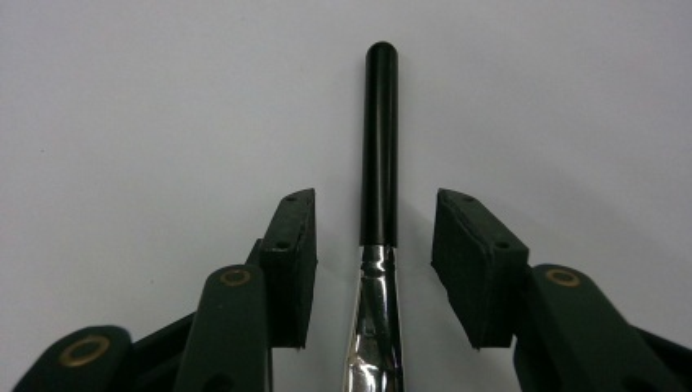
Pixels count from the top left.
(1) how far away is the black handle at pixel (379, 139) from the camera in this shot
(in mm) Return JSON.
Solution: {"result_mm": 117}
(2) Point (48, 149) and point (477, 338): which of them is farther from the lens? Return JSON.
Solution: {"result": "point (48, 149)"}
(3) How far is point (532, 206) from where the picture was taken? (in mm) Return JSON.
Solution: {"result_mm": 120}
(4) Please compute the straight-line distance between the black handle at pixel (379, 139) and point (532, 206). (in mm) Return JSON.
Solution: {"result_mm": 57}
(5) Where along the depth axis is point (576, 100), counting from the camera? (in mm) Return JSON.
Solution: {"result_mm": 131}
